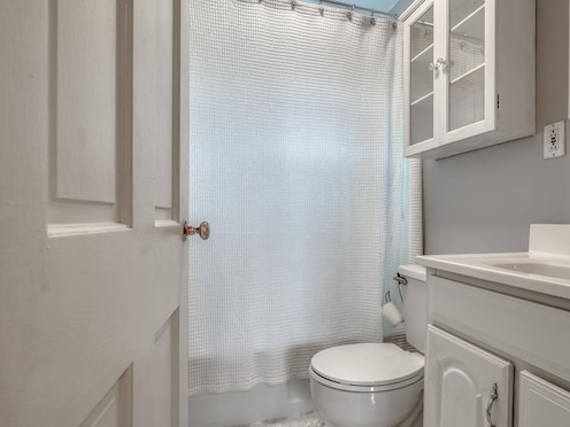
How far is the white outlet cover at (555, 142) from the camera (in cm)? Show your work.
Edges: (554, 122), (554, 158)
Actual span ≈ 10.8 cm
Span in pixels = 158 - 122 = 36 px
Focal length ≈ 330 px
Distance from the camera = focal length * actual span / span in pixels = 330 * 10.8 / 36 = 99.0 cm
